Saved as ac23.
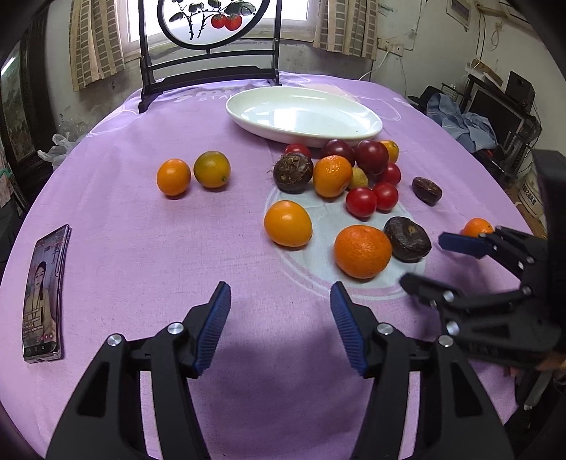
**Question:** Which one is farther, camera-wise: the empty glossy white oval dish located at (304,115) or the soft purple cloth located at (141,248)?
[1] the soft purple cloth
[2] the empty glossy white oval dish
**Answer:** 2

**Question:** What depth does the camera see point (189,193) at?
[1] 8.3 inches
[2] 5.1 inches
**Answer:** 1

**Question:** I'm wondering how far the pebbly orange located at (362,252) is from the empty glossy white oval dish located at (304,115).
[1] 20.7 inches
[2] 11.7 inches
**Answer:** 2

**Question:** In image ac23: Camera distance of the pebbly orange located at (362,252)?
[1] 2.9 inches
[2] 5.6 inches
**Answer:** 2

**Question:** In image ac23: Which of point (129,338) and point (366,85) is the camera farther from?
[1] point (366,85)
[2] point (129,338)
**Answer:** 1

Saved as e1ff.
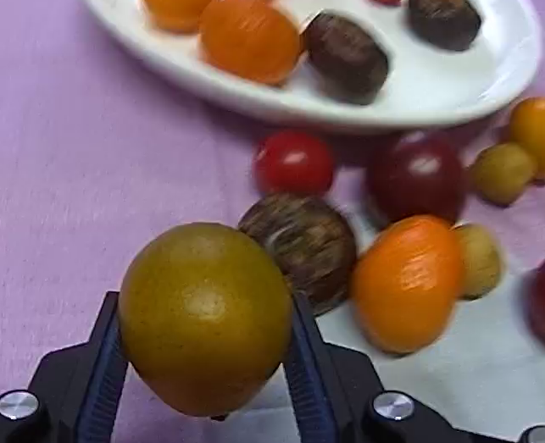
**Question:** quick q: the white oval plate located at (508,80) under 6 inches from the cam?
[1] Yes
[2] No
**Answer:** 2

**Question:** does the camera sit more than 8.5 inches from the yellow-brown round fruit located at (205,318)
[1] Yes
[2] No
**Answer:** 2

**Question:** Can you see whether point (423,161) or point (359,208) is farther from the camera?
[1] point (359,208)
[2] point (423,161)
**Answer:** 1

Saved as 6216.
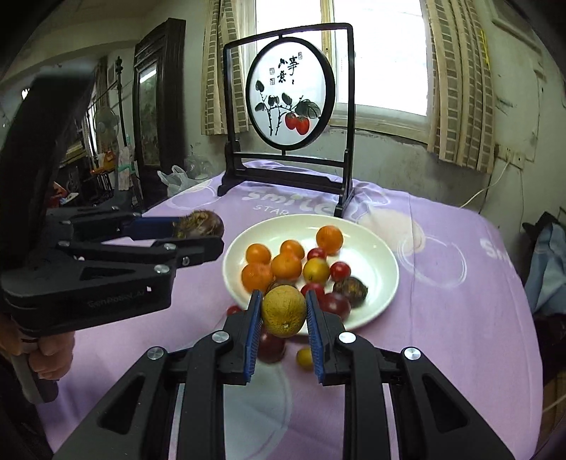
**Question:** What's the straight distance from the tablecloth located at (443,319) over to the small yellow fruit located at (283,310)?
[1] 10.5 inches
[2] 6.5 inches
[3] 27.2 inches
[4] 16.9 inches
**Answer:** 1

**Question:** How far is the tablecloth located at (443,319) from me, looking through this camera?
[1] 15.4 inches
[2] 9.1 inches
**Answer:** 2

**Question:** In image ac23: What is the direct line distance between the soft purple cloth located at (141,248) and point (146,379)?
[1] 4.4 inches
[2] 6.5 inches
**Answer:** 1

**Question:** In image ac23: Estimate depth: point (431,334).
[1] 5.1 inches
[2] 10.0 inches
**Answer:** 1

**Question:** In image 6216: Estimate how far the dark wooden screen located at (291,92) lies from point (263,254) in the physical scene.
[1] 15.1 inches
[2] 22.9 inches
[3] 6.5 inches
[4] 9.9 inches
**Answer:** 1

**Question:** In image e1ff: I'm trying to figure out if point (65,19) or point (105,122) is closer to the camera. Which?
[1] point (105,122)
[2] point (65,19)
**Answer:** 1

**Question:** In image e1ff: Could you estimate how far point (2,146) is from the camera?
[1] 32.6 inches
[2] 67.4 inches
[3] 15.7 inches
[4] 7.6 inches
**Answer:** 4

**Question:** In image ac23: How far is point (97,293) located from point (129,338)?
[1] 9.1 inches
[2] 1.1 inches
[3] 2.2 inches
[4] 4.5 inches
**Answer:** 3

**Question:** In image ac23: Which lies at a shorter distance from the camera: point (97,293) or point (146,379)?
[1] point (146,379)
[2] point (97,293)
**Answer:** 1

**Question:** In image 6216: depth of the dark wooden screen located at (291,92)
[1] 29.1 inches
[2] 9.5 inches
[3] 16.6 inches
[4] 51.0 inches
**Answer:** 3

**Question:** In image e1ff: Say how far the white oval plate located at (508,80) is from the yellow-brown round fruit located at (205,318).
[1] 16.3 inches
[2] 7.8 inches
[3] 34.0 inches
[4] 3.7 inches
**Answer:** 2

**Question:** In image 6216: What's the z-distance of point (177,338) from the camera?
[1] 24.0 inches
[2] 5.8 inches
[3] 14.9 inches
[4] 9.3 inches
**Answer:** 4

